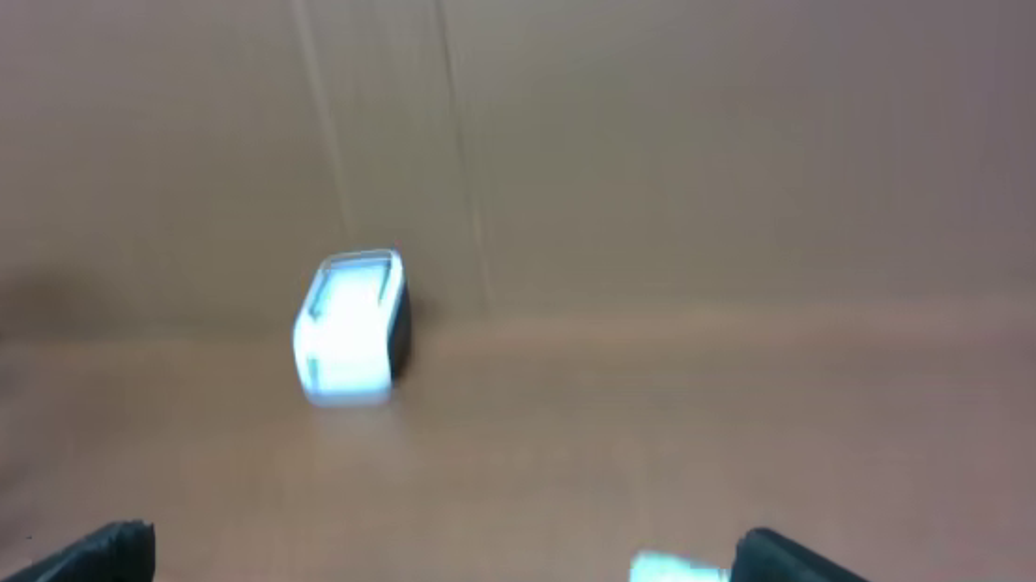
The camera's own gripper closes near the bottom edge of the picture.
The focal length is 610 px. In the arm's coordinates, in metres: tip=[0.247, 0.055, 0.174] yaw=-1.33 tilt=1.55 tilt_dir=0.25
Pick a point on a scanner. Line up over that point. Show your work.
Scanner: at (352, 326)
Where the gripper would land: below the picture
Gap right in the picture ≈ -0.110 m
Gap up in the picture ≈ 0.412 m
Picture right, in the arm's axes = (cos(yaw), sin(yaw)) = (cos(-1.33), sin(-1.33)) = (0.238, -0.971)
Picture up, in the arm's axes = (-sin(yaw), cos(yaw)) = (0.971, 0.238)
Move = gap right * picture right + gap up * picture up = -0.110 * (0.238, -0.971) + 0.412 * (0.971, 0.238) = (0.374, 0.205) m
New position = tip + move = (0.247, 0.055) + (0.374, 0.205) = (0.621, 0.260) m
Length of the move = sqrt(0.374^2 + 0.205^2) = 0.426 m
Lined up already (within 0.02 m)? 0.426 >= 0.02, so no
